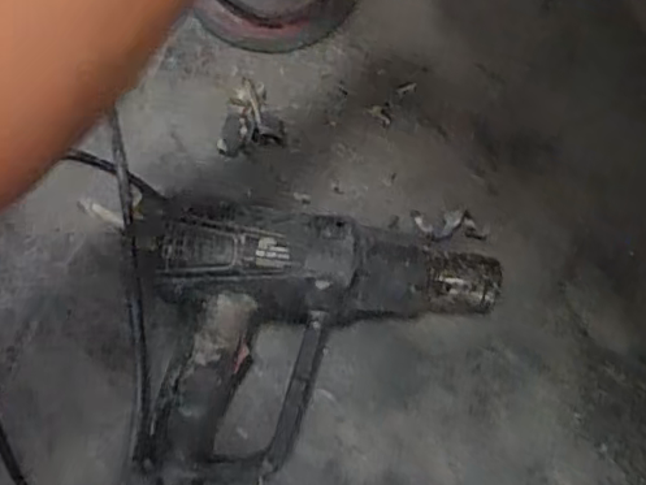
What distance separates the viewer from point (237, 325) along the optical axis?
498mm

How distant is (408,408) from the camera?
539mm

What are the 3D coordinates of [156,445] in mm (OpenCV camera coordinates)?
(-106, 129, 483)

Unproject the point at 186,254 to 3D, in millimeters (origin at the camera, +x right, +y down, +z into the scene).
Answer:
(-88, 8, 488)

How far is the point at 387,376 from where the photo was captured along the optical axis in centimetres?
54.7

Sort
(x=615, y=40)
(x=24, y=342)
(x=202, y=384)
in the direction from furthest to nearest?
(x=615, y=40)
(x=24, y=342)
(x=202, y=384)

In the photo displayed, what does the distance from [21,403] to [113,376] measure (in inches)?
2.68

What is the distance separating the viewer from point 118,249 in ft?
1.834

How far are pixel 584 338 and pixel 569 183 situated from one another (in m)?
0.116

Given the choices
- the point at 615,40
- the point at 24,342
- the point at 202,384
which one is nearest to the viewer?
the point at 202,384

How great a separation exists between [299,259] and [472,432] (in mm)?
177

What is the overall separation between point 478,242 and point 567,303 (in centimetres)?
7.8

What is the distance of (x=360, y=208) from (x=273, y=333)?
0.374ft

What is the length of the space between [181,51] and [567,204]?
12.80 inches

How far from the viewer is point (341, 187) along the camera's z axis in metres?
0.576

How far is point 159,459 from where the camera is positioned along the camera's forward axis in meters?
0.478

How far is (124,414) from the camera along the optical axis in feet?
1.740

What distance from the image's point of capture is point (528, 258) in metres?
0.563

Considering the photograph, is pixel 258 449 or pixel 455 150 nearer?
pixel 258 449

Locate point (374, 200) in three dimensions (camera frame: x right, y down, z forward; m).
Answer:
(0.040, -0.032, 0.573)

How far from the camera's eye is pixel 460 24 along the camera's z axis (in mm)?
612

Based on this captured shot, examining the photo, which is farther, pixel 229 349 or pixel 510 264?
pixel 510 264
